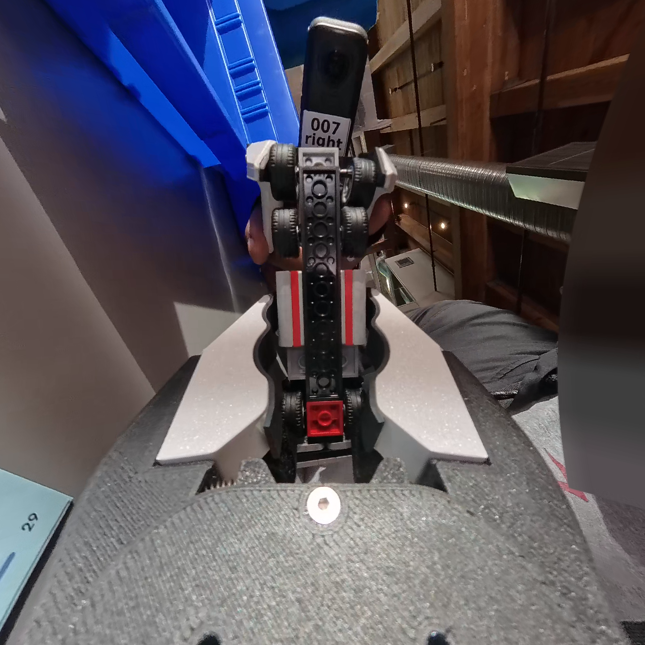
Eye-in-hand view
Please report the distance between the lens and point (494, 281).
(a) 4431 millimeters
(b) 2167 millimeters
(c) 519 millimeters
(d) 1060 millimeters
(a)
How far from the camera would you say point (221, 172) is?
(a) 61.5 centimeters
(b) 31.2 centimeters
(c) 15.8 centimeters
(b)
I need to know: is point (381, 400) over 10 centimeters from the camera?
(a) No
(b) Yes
(a)
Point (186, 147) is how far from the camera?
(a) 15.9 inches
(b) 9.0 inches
(b)
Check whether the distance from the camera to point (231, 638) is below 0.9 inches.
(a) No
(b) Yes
(a)
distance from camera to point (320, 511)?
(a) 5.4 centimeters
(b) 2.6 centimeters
(a)
